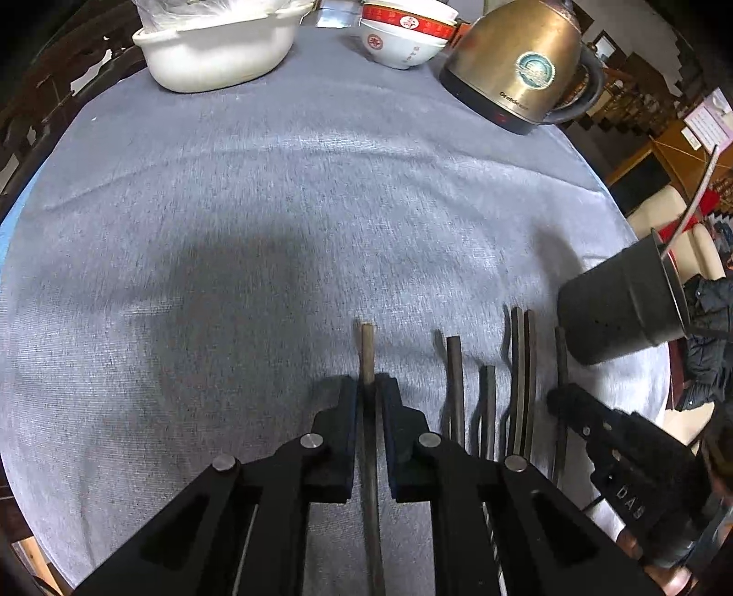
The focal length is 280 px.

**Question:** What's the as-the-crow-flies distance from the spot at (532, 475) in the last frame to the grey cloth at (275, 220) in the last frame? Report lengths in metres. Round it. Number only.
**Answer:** 0.16

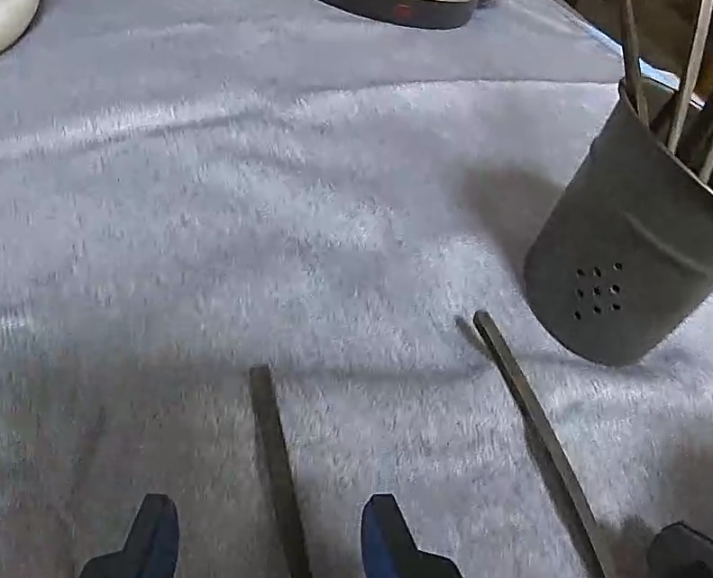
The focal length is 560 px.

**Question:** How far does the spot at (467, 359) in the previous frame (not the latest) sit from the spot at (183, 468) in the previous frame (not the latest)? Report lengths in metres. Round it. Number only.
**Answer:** 0.16

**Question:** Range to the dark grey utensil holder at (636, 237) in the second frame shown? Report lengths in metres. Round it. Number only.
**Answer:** 0.18

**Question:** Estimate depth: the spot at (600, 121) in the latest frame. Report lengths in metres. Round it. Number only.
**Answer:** 0.38

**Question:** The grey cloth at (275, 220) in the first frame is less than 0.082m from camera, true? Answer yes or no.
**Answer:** no

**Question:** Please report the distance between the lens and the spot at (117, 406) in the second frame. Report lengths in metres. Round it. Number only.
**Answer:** 0.17

